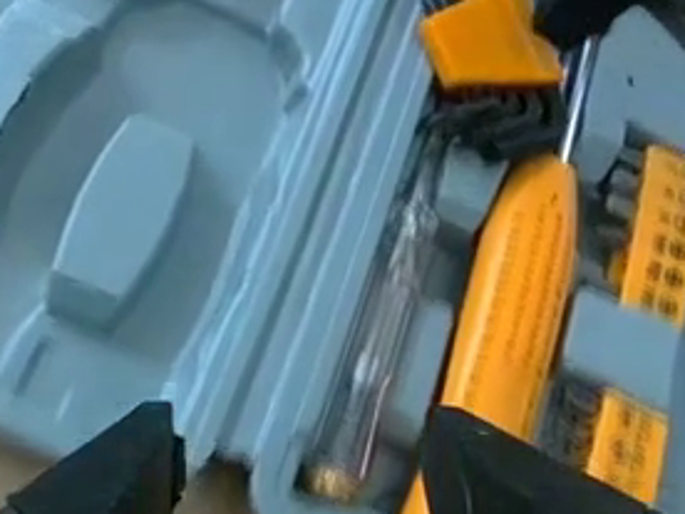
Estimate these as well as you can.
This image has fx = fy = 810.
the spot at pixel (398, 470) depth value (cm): 18
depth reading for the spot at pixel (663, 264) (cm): 22
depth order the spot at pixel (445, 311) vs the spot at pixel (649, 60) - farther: spot at pixel (649, 60)
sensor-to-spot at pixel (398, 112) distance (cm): 20
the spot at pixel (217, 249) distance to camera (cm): 19
